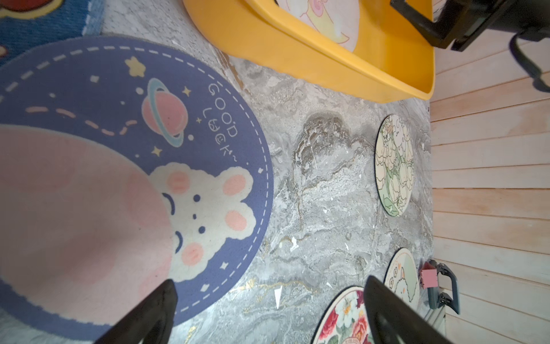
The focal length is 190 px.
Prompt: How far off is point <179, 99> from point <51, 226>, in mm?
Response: Close to 98 mm.

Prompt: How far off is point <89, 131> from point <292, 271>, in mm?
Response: Close to 193 mm.

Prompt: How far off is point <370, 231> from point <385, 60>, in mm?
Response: Close to 258 mm.

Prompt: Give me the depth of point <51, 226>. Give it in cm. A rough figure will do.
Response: Maybe 10 cm.

